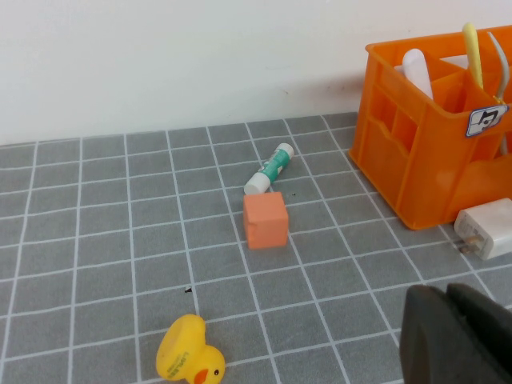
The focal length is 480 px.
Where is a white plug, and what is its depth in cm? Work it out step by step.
Position in the image: (488, 232)
Endpoints: (480, 205), (494, 256)
Span in the image = √((494 − 480)² + (256 − 205)²) = 53 px
Physical span ≈ 5.1 cm
Depth = focal length × physical span / span in the image = 480 × 5.1 / 53 = 46.2 cm
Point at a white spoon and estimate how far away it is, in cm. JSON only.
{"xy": [416, 71], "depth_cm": 43.8}
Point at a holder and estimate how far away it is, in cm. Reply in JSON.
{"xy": [416, 160], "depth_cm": 44.5}
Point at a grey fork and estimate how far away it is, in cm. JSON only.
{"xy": [505, 70], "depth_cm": 45.5}
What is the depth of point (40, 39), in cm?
53.0
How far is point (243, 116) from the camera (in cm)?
64.4
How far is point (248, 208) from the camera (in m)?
0.46
